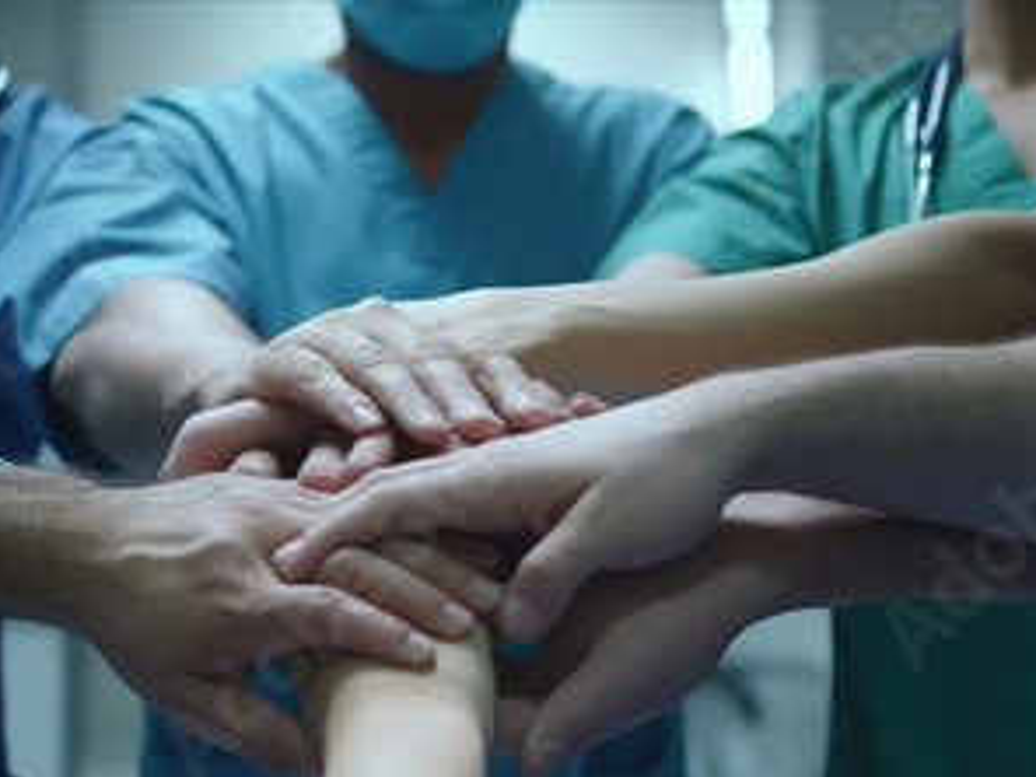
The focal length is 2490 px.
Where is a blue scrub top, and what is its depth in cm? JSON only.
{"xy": [362, 197], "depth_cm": 154.6}
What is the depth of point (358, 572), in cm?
116.1
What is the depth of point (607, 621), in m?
1.18
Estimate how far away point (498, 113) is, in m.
1.57
